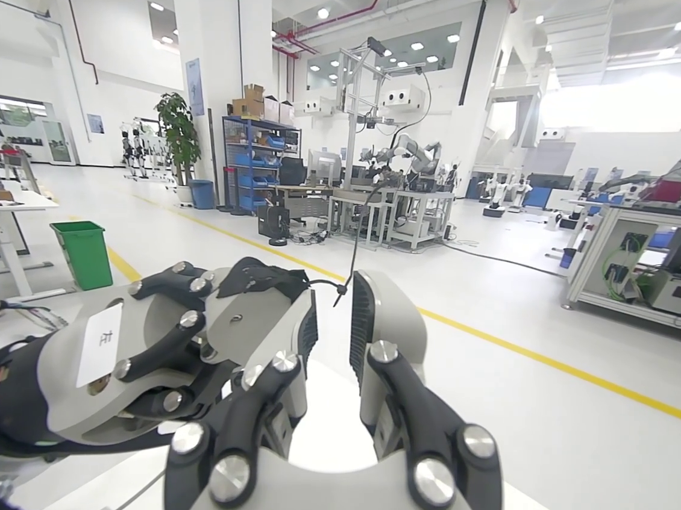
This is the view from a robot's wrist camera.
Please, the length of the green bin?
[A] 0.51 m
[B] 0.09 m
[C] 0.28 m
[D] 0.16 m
A
